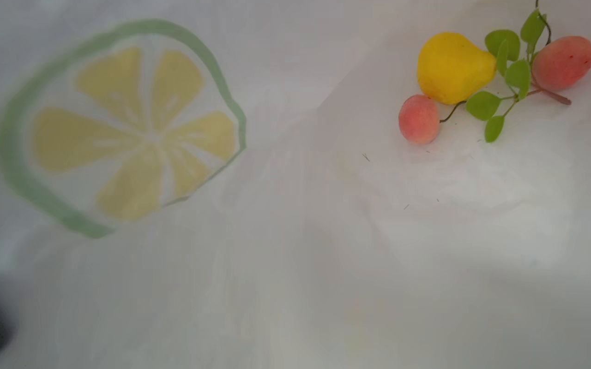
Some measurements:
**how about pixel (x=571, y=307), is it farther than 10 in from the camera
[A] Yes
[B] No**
B

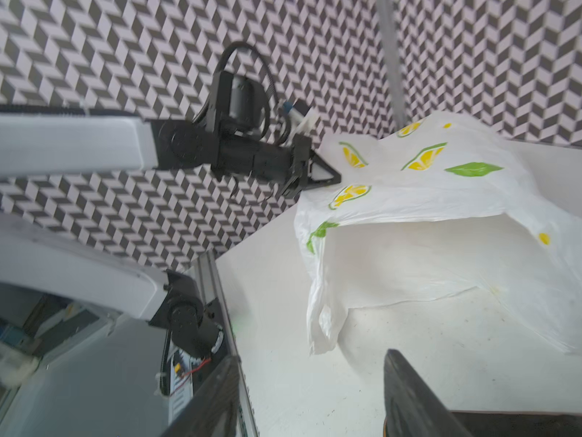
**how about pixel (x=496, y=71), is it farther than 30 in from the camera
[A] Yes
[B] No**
B

